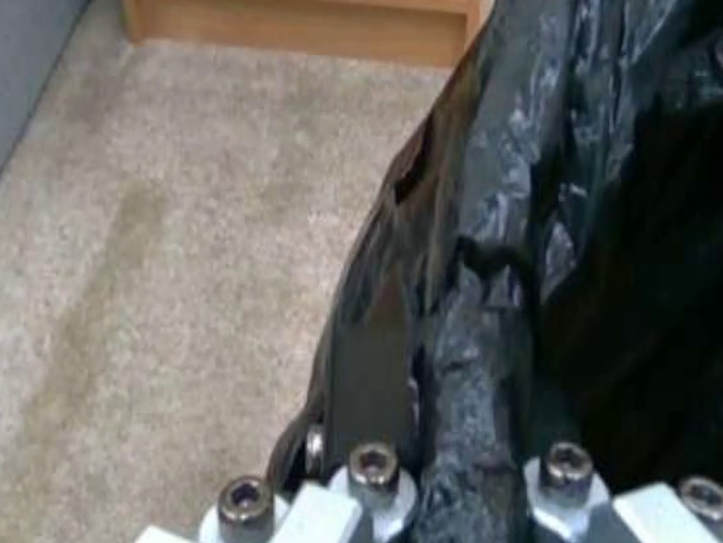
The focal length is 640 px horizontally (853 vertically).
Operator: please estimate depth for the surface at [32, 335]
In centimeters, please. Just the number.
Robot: 50.5
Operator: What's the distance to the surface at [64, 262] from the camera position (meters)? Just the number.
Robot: 0.550
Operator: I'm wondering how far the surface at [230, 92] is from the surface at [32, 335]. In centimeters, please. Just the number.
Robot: 29.1
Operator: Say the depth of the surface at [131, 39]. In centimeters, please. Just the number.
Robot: 75.2
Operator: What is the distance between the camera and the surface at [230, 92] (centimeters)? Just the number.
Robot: 69.8
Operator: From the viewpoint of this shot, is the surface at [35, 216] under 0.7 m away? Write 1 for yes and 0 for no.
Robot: 1
